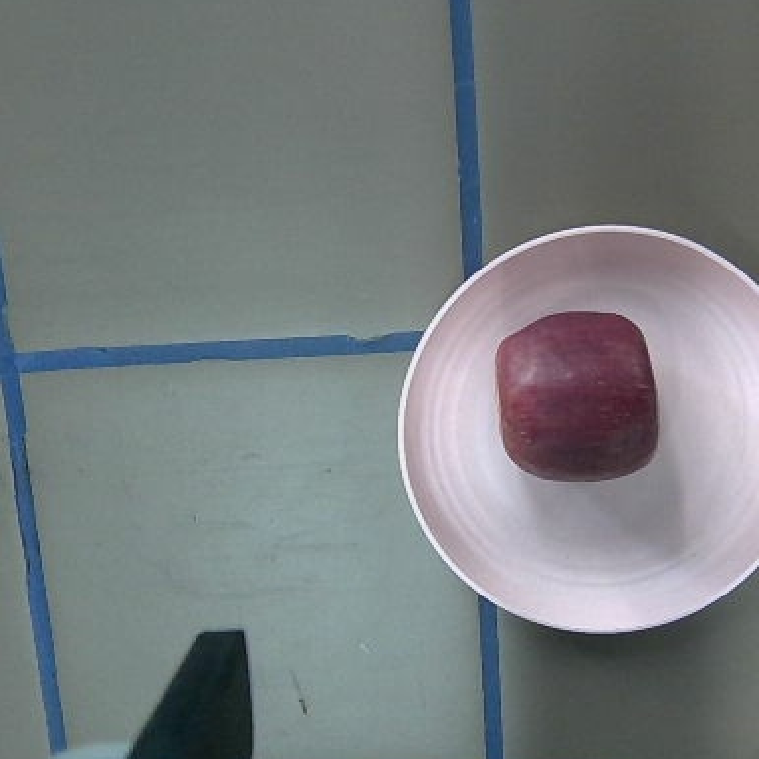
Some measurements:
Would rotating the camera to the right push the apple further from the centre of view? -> no
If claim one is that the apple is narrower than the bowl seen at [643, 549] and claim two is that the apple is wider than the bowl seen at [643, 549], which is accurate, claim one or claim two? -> claim one
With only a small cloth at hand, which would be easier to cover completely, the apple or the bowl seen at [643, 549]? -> the apple
